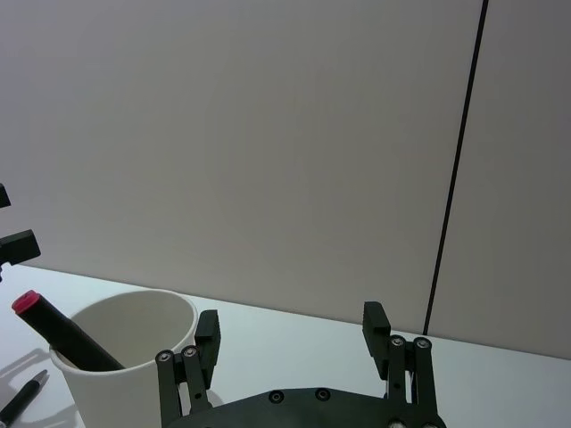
Query: For this photo, is point [117, 109] or the white paper cup at [124, 389] closer to the camera? Answer in JSON.
Result: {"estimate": "white paper cup at [124, 389]"}
Query: What's the range from the camera to the red cap at [27, 301]? Measure in m. A rough figure will do. Answer in JSON.
Result: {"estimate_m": 0.20}
Query: checking depth order, point [97, 123] or point [545, 279] nearer the camera? Answer in JSON.
Result: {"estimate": "point [545, 279]"}
